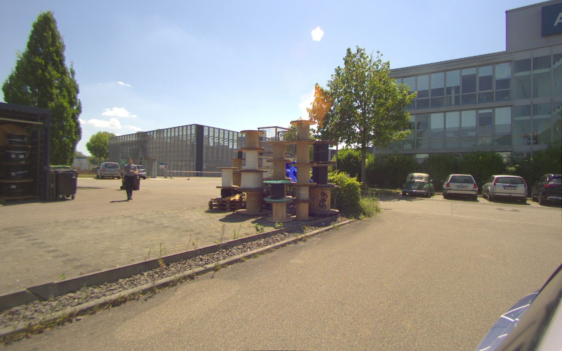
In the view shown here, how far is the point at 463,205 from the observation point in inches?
545

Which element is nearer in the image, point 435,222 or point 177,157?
point 435,222

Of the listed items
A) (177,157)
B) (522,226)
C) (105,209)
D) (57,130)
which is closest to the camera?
(522,226)

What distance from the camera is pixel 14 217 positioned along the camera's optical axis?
781cm

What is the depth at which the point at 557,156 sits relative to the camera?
19081 millimetres

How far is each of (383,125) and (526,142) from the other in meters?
16.0

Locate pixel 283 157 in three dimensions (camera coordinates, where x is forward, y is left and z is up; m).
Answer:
(10.22, -0.23, 0.49)

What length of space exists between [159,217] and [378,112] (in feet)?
65.6

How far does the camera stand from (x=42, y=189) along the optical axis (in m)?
11.8

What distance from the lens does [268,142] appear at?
29.6 feet

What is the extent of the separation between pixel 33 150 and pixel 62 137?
10.0ft

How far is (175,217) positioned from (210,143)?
153 feet

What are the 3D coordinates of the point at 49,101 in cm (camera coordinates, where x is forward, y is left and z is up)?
(1504, 1182, 350)

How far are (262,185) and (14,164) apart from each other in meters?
9.89

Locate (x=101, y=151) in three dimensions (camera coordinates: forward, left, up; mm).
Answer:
(78016, 47304, 5411)

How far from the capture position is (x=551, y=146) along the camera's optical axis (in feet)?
64.5

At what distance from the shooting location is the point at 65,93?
15.8 metres

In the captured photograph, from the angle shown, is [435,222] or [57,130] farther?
[57,130]

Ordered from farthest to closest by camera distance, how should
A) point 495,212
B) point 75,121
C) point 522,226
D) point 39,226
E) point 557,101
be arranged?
point 557,101
point 75,121
point 495,212
point 522,226
point 39,226

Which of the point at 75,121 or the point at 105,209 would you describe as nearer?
the point at 105,209

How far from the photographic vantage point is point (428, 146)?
2676 centimetres

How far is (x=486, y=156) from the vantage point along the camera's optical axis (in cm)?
2123

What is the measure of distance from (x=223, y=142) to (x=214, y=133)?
8.76ft
